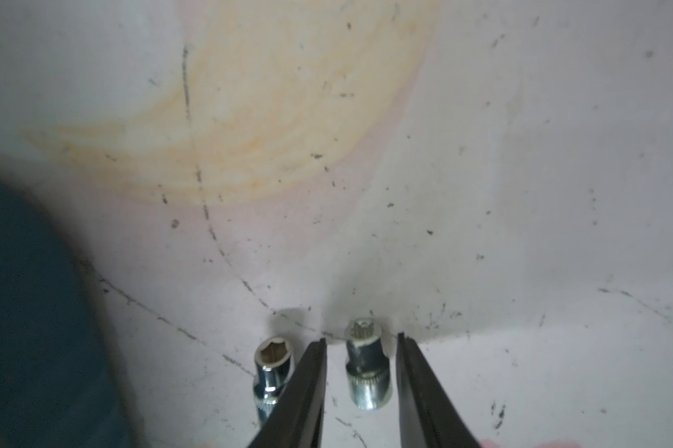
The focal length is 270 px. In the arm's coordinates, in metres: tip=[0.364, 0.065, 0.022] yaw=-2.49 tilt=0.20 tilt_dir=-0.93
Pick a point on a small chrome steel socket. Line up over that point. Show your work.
Small chrome steel socket: at (368, 376)
Going straight down, the gripper lands at: (359, 356)
Error right in the picture ≈ 0.003 m
Error up in the picture ≈ -0.003 m
Picture right, in the arm's axes = (cos(yaw), sin(yaw)) = (cos(-2.49), sin(-2.49)) = (-0.795, -0.606)
Picture up, in the arm's axes = (-sin(yaw), cos(yaw)) = (0.606, -0.795)
Move = error right × picture right + error up × picture up = 0.003 × (-0.795, -0.606) + (-0.003) × (0.606, -0.795) = (-0.004, 0.001) m
Target = tip + move = (0.364, 0.065) + (-0.004, 0.001) = (0.360, 0.066) m
Length of the move = √((-0.004)² + 0.001²) = 0.004 m
Lined up already (within 0.02 m)? 0.004 < 0.02, so yes
